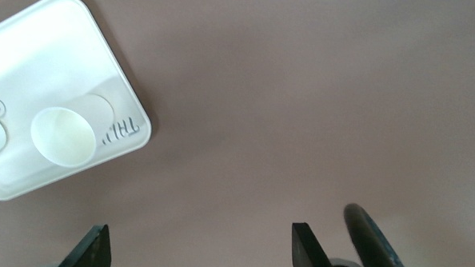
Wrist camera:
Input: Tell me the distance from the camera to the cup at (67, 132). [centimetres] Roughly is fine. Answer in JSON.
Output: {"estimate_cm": 40}
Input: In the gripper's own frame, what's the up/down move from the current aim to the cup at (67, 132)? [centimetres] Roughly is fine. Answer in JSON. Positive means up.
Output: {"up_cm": 1}
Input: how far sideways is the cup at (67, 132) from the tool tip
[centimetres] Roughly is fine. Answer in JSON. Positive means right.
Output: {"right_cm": -19}
